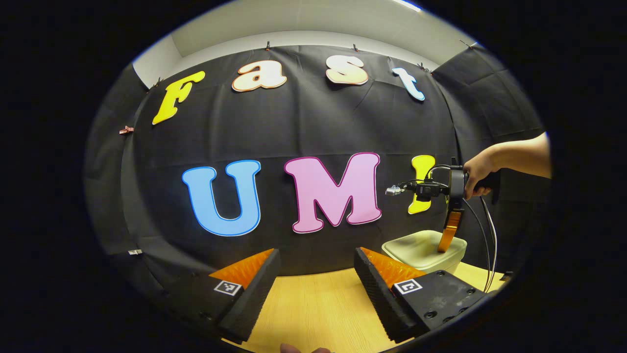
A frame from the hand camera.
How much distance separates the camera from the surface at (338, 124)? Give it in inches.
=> 21 in
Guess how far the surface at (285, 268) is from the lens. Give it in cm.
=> 58 cm
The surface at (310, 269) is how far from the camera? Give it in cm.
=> 59 cm
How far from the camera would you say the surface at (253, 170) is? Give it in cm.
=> 48 cm
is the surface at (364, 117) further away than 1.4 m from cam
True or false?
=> False
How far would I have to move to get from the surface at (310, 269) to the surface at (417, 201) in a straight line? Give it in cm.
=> 57 cm
